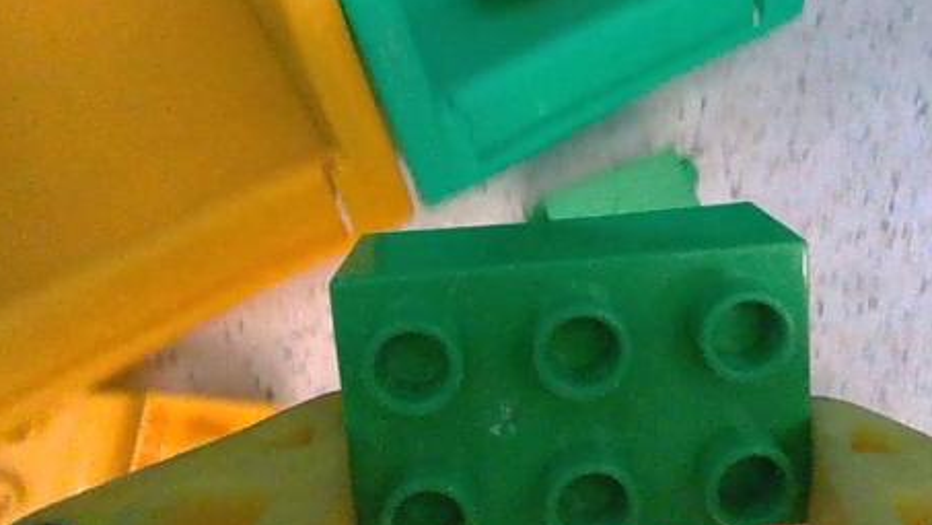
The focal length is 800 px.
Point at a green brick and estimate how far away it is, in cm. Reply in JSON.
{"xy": [579, 381], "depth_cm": 8.1}
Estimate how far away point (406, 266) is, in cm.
8.4
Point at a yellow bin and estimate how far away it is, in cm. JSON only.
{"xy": [149, 130], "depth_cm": 21.1}
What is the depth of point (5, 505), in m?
0.174
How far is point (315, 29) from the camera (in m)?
0.153
